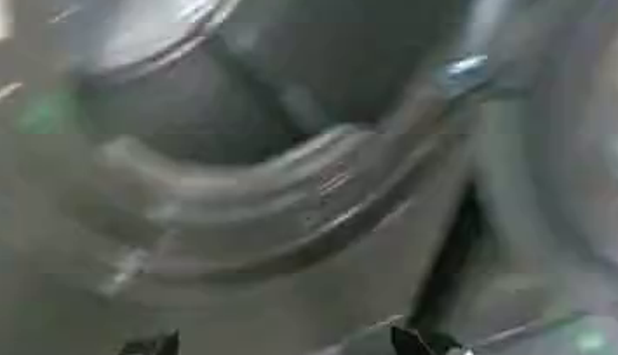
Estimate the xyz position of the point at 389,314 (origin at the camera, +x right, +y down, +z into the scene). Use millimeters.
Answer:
(105, 182, 763)

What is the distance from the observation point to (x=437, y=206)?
72.2cm

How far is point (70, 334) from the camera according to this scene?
20.51 inches

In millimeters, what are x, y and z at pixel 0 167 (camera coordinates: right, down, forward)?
(-234, -7, 419)

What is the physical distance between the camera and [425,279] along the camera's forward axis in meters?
0.77

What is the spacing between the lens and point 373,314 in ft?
2.44

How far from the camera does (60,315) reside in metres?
0.51

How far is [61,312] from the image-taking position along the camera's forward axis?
507mm

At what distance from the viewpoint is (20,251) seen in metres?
0.46

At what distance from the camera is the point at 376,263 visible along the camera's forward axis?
0.70m

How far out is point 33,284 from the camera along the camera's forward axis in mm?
482

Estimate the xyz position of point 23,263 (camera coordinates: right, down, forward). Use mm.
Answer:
(-243, 73, 468)
